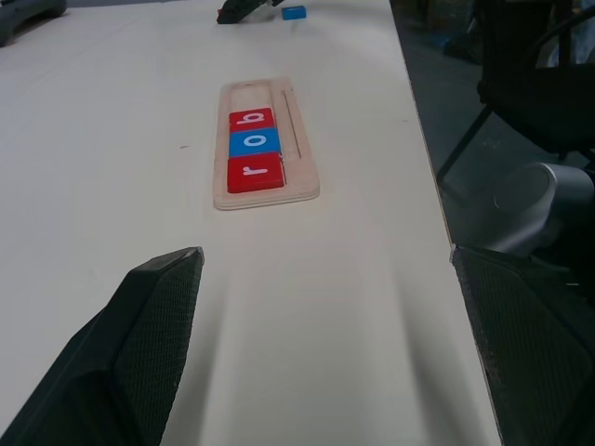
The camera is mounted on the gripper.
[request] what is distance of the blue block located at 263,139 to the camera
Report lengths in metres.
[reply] 0.243 metres
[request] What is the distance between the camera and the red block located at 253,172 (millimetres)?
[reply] 218 millimetres
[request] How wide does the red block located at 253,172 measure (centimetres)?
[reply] 3.3 centimetres
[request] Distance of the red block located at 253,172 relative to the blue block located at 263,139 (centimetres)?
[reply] 3.6 centimetres
